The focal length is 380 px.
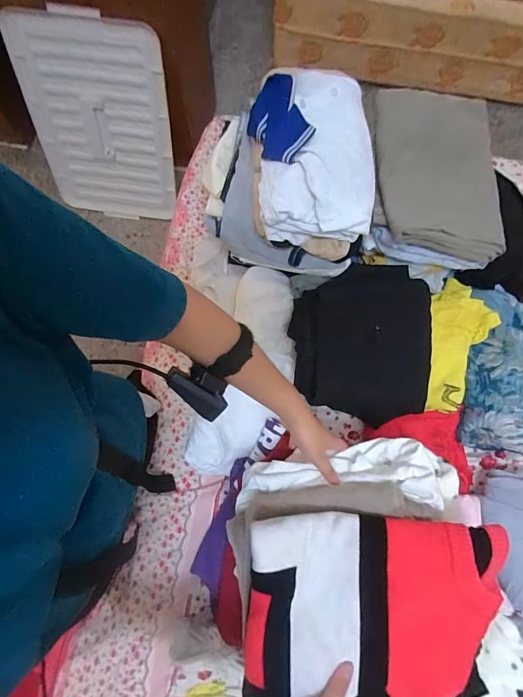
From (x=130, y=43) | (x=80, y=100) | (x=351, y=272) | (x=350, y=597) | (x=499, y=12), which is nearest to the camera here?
(x=350, y=597)

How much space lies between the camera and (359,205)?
0.579 meters

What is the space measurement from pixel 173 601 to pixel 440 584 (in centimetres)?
41.5

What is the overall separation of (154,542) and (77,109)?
4.382 ft

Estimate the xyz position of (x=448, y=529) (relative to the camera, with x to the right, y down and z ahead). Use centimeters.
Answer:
(21.5, 20.8, 43.5)

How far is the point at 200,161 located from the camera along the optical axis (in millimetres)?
877

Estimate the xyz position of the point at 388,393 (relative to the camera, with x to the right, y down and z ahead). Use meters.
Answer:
(0.223, 0.079, 0.664)

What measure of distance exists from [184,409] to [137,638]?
0.362m

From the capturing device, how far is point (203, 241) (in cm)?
82.0

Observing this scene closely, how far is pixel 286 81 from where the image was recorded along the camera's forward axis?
1.859 feet

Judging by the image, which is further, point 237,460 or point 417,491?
point 237,460

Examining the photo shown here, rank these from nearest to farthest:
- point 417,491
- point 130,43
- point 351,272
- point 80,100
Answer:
1. point 417,491
2. point 351,272
3. point 130,43
4. point 80,100

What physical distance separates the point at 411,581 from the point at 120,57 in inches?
57.05

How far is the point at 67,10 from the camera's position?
105.3 cm

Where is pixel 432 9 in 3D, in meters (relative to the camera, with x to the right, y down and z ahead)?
(0.618, -1.229, 1.372)

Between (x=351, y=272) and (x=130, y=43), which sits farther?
(x=130, y=43)

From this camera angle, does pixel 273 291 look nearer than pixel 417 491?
No

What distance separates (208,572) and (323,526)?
0.868 feet

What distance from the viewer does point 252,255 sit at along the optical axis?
0.688 metres

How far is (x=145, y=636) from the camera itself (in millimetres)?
591

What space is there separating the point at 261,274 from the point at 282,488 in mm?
403

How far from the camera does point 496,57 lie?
58.43 inches

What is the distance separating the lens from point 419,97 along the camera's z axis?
627mm
